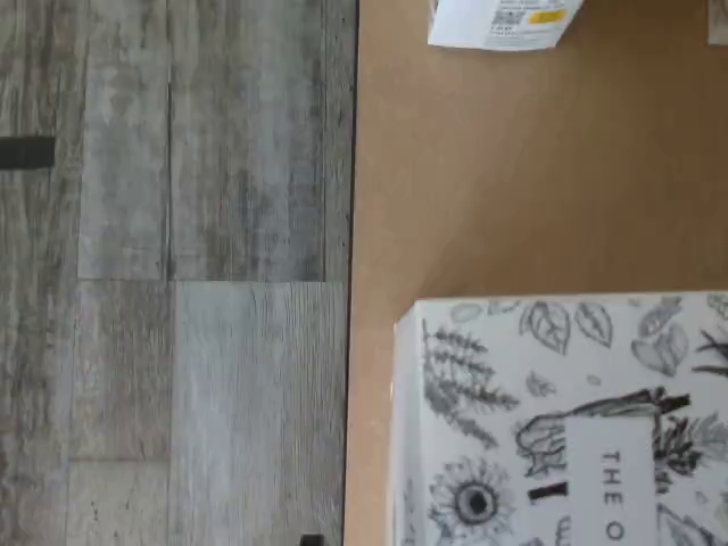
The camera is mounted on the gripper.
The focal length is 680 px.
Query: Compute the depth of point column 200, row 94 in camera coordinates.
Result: The camera is 38.6 cm from point column 200, row 94.
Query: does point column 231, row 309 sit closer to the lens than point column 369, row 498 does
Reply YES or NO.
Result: NO
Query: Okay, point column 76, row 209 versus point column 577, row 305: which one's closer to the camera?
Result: It's point column 577, row 305.
